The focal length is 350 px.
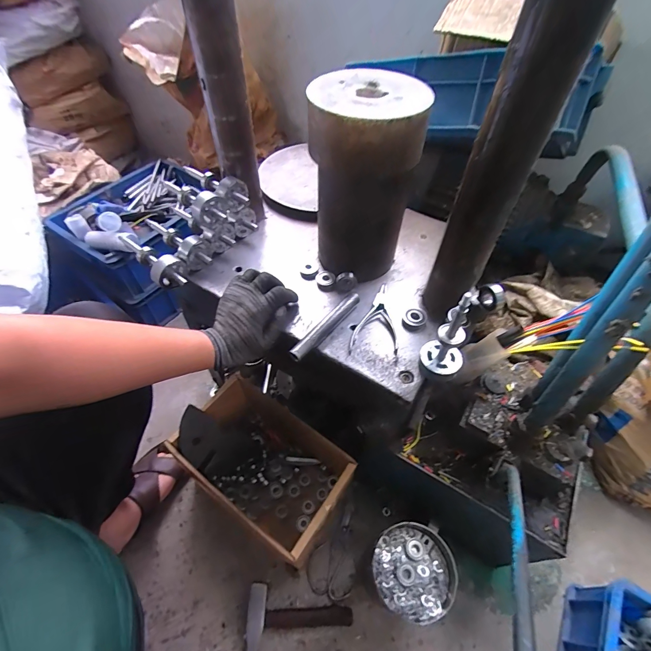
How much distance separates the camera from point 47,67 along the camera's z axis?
46.54 inches

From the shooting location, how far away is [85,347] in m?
0.348

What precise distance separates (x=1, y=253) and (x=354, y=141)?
73.1cm

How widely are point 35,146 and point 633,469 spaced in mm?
2053

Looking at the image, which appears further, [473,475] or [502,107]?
[473,475]

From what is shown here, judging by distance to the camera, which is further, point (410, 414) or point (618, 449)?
point (618, 449)

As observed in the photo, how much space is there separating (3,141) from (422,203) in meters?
0.984

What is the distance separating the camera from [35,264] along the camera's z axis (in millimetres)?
747

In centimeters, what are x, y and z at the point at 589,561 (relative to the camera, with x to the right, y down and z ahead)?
(54.7, 49.0, 72.7)

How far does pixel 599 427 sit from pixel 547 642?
43.9cm

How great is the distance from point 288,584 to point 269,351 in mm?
507

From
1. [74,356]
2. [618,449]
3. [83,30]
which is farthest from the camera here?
[83,30]

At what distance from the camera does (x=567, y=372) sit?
0.409 meters

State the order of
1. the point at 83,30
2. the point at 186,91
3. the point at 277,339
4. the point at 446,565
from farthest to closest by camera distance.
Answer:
1. the point at 83,30
2. the point at 186,91
3. the point at 446,565
4. the point at 277,339

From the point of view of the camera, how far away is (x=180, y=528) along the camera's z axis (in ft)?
2.464

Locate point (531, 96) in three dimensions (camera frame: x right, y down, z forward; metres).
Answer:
(0.186, -0.207, 0.316)

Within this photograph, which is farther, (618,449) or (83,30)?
(83,30)

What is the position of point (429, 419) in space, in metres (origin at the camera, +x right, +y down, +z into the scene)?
(0.187, 0.169, 0.630)

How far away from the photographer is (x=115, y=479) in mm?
512

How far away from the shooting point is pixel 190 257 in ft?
1.844

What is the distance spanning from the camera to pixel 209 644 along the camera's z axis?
637mm

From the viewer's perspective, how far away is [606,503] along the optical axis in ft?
2.654

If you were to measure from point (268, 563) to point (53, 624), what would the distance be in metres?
0.511
